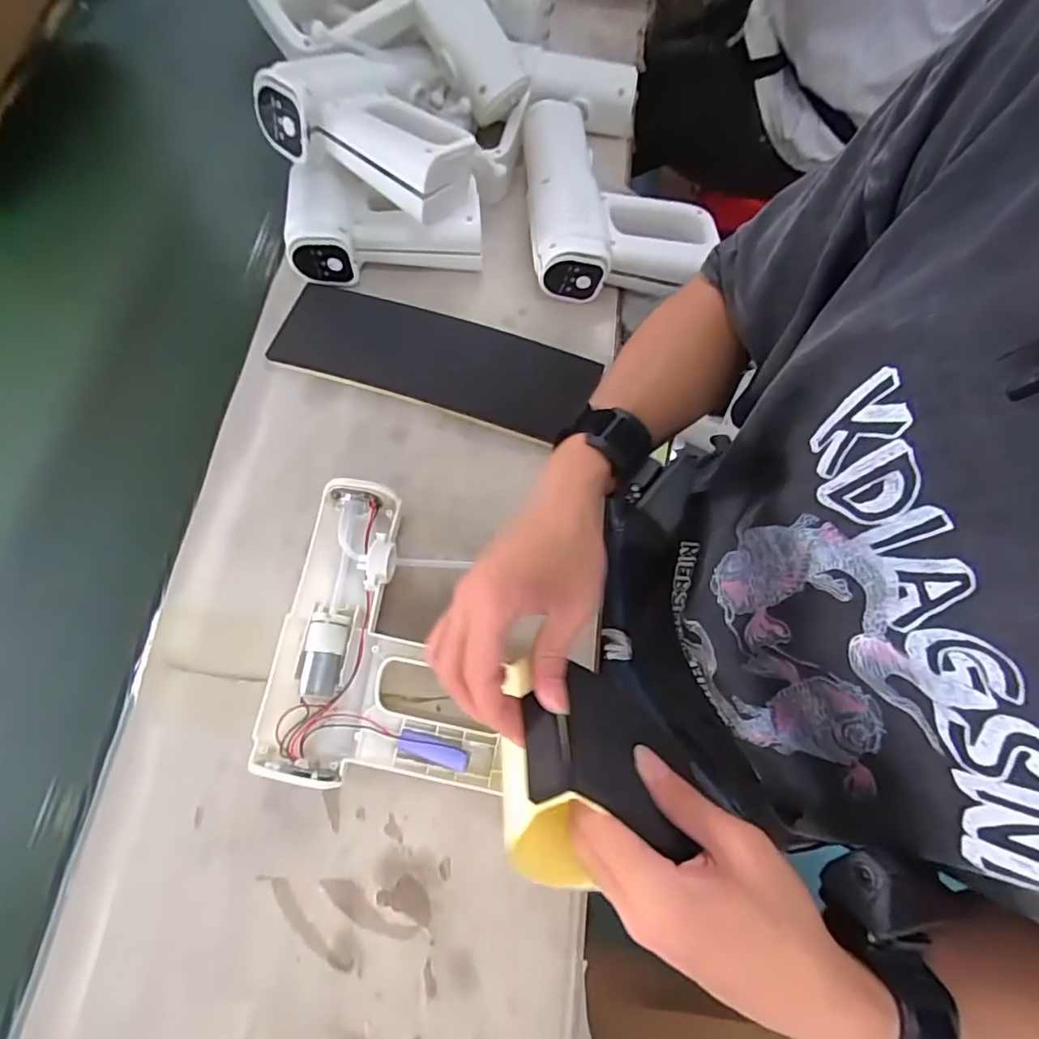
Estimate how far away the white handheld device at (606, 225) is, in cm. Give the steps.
Endpoints: (572, 103), (572, 303)
Real size ≈ 19.9 cm
Size in pixels = 303 - 103 = 200 px
Focal length ≈ 560 px
Distance from the camera = focal length × real size / size in pixels = 560 × 19.9 / 200 = 55.7 cm
